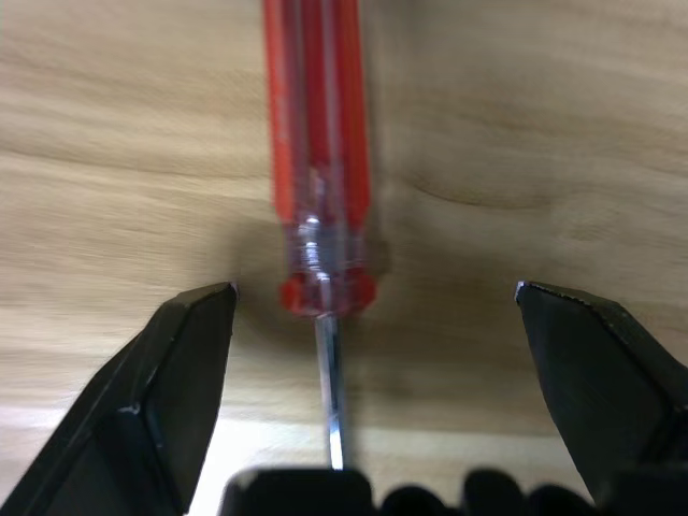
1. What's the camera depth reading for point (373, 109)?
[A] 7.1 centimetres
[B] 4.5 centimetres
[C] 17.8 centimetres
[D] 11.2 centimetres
[D] 11.2 centimetres
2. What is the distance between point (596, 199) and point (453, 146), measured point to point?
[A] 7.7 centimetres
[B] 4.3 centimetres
[B] 4.3 centimetres
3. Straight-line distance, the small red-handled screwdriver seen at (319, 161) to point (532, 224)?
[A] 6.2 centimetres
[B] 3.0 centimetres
[A] 6.2 centimetres
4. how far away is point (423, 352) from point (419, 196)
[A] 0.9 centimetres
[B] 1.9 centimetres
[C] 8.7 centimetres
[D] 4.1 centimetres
[D] 4.1 centimetres
